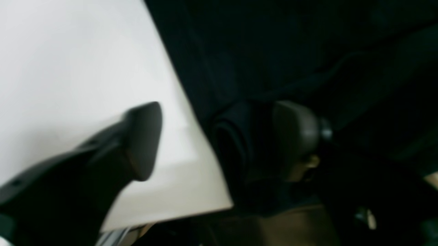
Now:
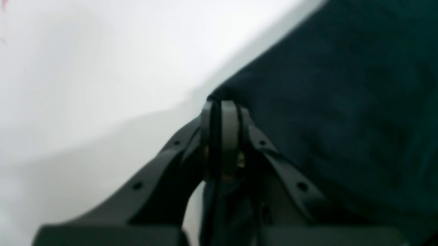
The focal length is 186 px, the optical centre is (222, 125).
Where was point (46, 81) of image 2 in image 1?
out of view
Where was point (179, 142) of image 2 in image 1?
on the gripper
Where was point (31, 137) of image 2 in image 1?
out of view
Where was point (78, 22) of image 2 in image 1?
out of view
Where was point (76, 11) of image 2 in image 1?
out of view
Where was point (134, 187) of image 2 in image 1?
on the gripper
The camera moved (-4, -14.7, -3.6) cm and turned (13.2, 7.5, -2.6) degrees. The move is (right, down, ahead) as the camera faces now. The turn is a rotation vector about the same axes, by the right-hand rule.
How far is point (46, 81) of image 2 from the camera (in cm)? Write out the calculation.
Match in image 1: out of view, so can't triangulate
Estimated depth ≈ 14.1 cm
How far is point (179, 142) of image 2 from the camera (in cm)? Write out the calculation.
Match in image 1: it moves with the camera, so can't triangulate
Estimated depth ≈ 8.8 cm
